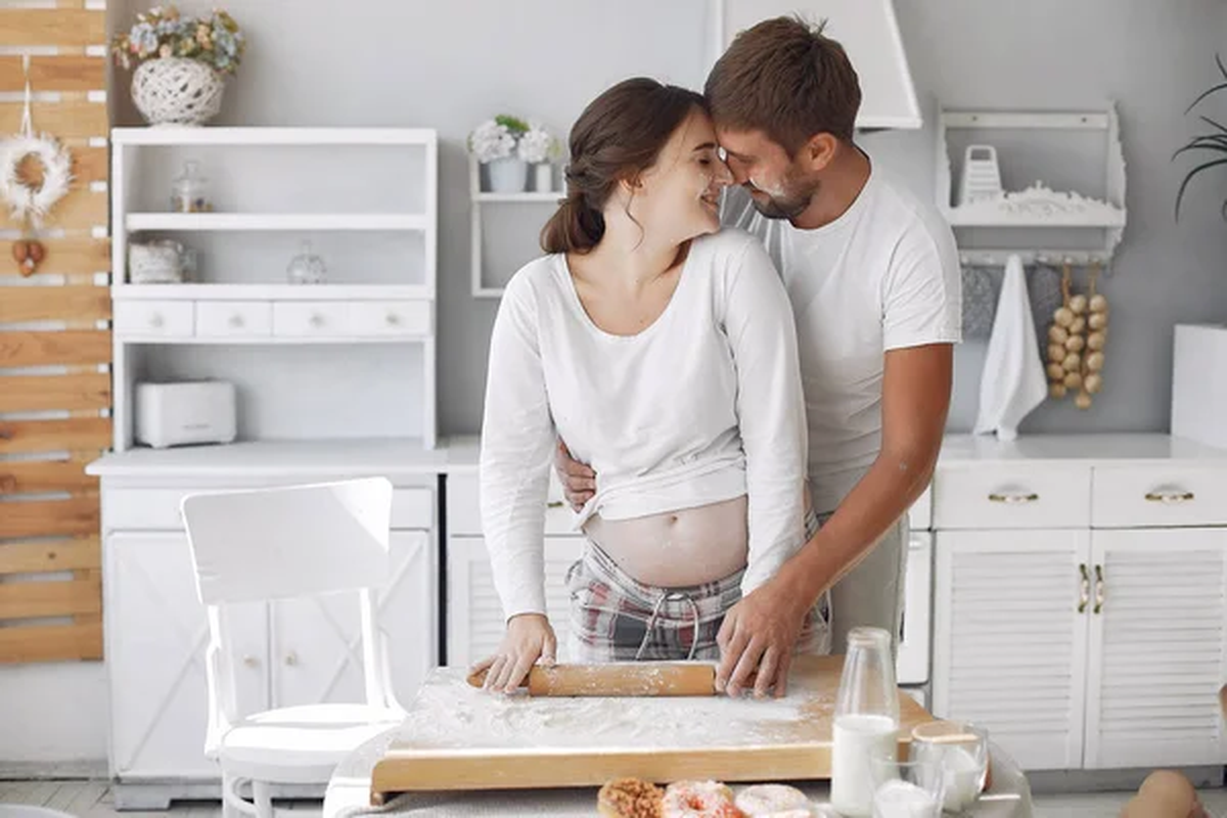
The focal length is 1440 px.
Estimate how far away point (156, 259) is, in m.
3.609
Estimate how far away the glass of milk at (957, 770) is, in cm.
143.9
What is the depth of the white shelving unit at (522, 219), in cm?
379.7
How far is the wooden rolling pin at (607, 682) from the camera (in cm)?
170.3
